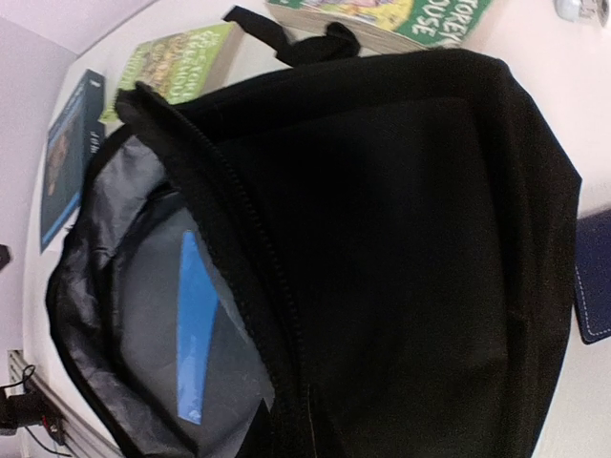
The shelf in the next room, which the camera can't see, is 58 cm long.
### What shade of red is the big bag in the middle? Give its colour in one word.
Black

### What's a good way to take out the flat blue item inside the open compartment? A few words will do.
Hold the opening wide, grip its edges

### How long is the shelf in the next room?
The shelf in the next room is 58 cm long.

### depth of the bag seen at (402, 248)
[centimetres]
Close to 16.9 centimetres.

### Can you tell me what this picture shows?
An unzipped bag with a flat item inside lies on a pale surface, with several books behind it and a small wallet-like item to the right.

